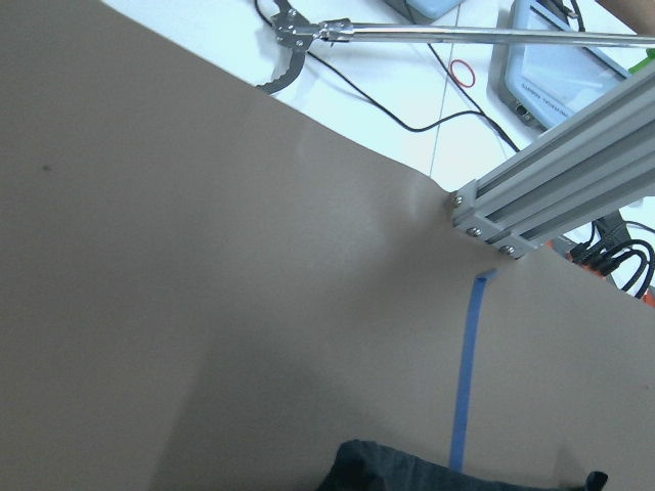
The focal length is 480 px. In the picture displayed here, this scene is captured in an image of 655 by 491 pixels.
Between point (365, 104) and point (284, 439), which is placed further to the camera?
point (365, 104)

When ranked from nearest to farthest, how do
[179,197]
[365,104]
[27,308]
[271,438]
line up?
[27,308] → [271,438] → [179,197] → [365,104]

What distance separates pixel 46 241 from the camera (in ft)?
0.767

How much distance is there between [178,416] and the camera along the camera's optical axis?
23.2 cm

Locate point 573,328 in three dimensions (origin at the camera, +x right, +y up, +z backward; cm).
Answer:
(19.4, -6.4, -37.6)

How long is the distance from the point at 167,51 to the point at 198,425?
0.227 m

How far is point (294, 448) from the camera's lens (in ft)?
0.821

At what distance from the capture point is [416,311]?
31.5 centimetres

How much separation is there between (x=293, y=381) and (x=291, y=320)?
34 millimetres

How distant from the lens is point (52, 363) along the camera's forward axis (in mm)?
217

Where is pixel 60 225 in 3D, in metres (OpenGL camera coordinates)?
(-0.135, 0.011, -0.240)

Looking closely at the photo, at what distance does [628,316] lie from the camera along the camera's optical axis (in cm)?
41.2

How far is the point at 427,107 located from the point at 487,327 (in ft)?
1.031

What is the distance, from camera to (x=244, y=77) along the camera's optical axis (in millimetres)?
457

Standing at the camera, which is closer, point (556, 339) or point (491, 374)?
point (491, 374)

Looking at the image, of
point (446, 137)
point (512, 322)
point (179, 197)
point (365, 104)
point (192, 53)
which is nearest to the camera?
point (179, 197)

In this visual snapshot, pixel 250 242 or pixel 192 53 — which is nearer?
pixel 250 242

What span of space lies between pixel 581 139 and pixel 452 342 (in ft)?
0.482

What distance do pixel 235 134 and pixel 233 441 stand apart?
182 mm

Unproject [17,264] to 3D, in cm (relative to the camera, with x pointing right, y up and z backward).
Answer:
(-14.7, -0.8, -22.5)

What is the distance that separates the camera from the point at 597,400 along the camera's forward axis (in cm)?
36.0

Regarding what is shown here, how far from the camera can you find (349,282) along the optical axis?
30.1 cm

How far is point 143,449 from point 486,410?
8.30 inches
